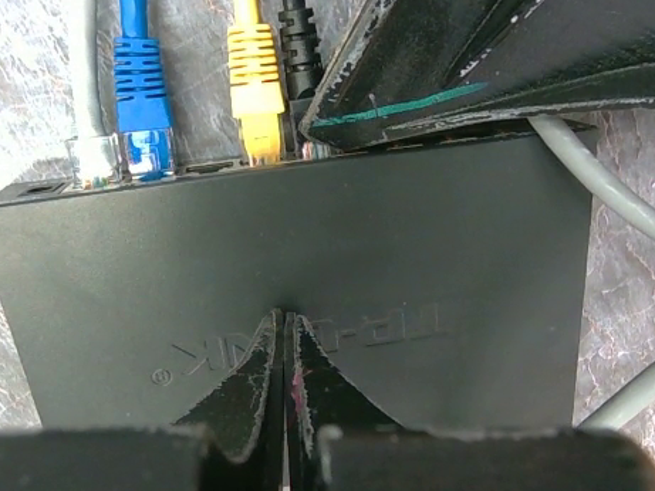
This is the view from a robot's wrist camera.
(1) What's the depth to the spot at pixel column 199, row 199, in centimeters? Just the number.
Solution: 13.6
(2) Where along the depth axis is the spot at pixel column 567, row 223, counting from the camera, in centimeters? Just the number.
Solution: 15.6
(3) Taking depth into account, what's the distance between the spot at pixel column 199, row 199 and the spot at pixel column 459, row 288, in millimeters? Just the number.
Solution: 75
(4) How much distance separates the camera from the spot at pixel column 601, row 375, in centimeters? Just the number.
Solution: 20.9
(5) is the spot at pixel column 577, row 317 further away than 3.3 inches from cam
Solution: yes
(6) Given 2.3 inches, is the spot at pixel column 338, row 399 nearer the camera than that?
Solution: no
